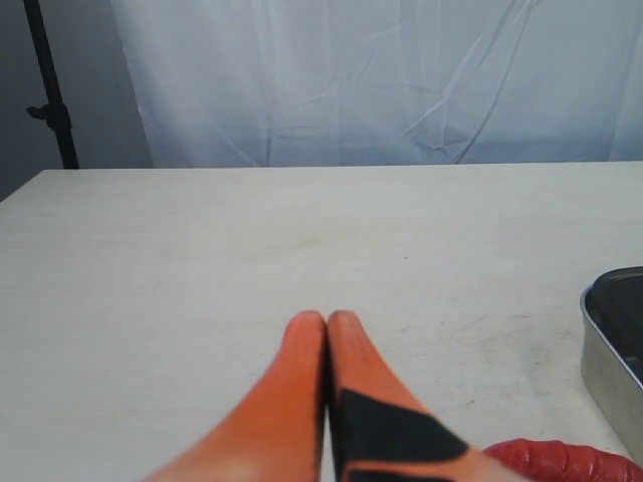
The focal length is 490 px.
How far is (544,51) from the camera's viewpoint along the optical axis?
0.681 metres

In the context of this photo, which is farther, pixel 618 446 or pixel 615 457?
pixel 618 446

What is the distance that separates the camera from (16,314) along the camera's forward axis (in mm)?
433

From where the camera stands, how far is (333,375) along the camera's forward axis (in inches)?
3.77

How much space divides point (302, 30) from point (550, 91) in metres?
0.359

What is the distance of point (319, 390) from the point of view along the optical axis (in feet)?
0.289

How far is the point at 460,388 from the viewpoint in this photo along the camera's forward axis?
348 mm

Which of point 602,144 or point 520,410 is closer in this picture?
point 520,410

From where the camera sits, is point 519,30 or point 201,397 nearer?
point 201,397

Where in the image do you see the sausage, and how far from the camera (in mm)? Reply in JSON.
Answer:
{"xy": [558, 465], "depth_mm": 265}

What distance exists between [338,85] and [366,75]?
0.042 m

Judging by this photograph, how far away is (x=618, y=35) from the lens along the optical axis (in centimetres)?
66.9

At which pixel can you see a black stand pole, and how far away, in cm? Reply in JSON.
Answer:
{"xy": [50, 90], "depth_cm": 69.3}

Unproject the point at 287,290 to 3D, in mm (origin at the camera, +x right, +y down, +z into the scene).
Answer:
(-29, 66, 451)

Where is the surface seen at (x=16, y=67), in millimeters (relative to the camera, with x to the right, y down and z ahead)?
(-443, -220, 730)

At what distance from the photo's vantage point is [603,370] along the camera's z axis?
12.11 inches

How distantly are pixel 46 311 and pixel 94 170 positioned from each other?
1.067 ft

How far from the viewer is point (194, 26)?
66.5cm

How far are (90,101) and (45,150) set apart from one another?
0.470 feet
